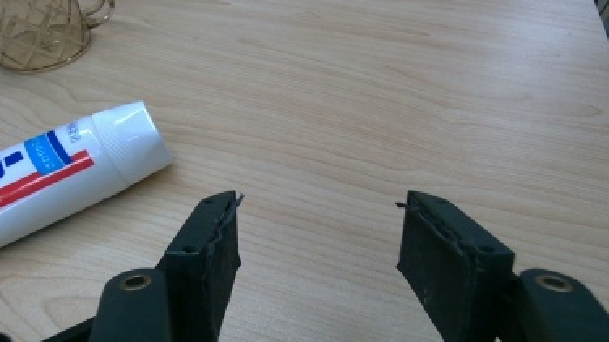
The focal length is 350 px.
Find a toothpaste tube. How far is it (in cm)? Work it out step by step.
Pixel: (23, 188)
Edges: (27, 142), (62, 217)
Span in pixels = √((62 − 27)² + (217 − 142)²) = 83 px
Physical span ≈ 3.7 cm
Distance from the camera = focal length × physical span / span in pixels = 350 × 3.7 / 83 = 15.6 cm
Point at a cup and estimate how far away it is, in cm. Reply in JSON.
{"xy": [33, 33], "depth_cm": 24.1}
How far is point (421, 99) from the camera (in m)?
0.234
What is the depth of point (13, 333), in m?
0.144
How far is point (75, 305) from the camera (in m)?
0.150
